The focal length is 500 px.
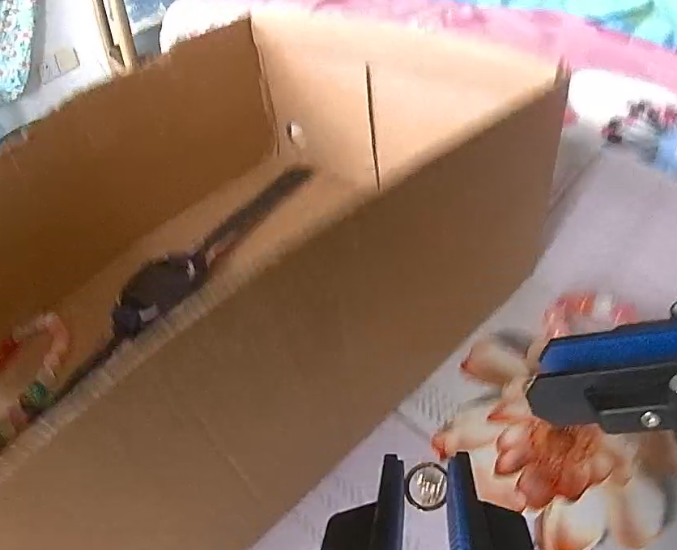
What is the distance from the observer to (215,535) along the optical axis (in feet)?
0.463

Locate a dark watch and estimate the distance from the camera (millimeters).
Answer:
(166, 285), 254 millimeters

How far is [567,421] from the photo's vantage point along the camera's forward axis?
0.130 m

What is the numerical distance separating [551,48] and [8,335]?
20.16 inches

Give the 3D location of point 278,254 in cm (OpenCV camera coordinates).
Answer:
(-1.3, -0.4, 10.5)

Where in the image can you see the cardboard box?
(271,366)

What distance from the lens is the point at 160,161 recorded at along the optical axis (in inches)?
11.92

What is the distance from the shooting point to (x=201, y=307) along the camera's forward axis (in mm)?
98

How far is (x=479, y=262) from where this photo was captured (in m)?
0.185

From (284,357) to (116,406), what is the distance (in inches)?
1.85

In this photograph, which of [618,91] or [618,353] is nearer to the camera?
[618,353]

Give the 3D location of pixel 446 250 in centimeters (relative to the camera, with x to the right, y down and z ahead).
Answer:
(3.5, -0.8, 16.1)

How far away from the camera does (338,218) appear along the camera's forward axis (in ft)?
0.372

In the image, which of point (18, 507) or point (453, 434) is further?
point (453, 434)

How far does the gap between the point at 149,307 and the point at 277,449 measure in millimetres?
132

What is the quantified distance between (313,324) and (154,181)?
0.736ft

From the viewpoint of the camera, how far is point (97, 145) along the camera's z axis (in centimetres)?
26.7

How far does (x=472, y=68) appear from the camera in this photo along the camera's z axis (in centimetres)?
20.0

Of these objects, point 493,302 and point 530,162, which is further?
point 493,302

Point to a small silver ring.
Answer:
[427,483]
